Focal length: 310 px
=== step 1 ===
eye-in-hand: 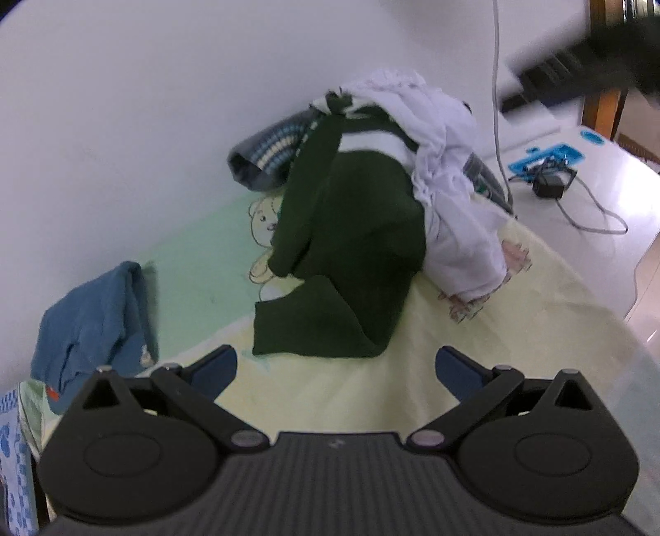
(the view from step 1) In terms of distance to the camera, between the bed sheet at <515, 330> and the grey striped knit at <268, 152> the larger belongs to the grey striped knit.
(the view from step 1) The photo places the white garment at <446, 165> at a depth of 33.4 cm.
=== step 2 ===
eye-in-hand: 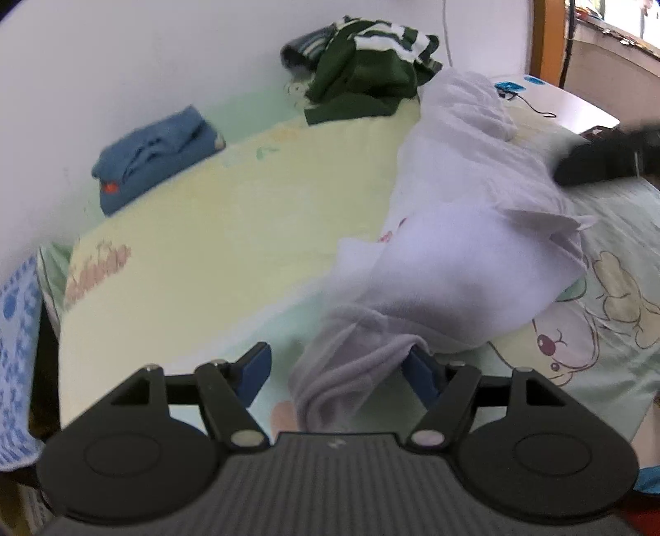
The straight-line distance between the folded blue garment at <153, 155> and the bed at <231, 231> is 24.7 cm.
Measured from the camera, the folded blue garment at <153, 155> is 39.1 cm away.
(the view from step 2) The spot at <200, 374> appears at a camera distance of 8.7 cm.
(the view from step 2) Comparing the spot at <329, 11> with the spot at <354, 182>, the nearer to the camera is the spot at <354, 182>.
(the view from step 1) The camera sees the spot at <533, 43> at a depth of 49.0 cm.
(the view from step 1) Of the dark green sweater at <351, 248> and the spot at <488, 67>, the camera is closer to the dark green sweater at <351, 248>.
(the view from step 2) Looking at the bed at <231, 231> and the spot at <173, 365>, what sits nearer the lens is the spot at <173, 365>.
